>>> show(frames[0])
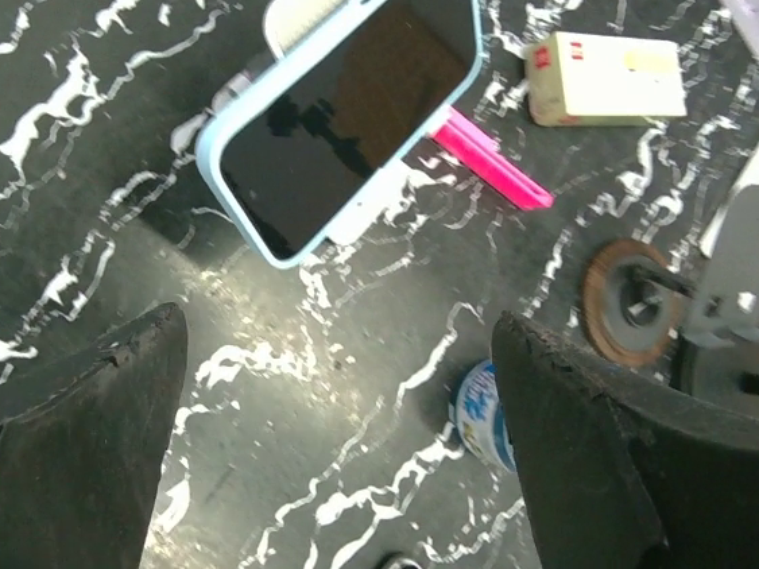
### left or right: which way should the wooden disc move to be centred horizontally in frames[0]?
Left

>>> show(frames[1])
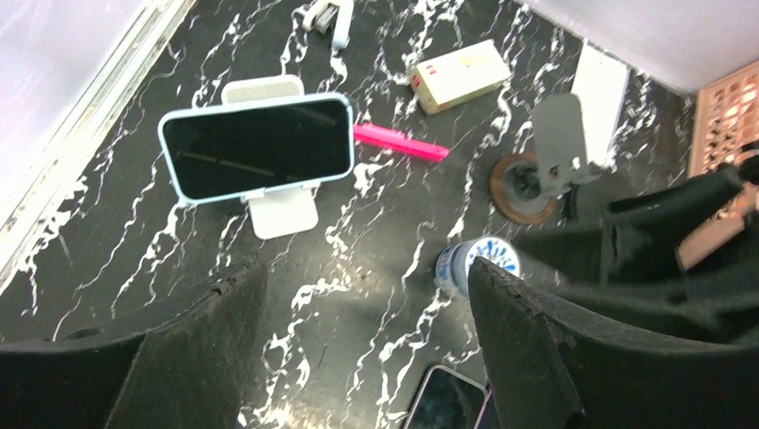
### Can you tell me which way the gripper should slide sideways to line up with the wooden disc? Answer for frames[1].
Right

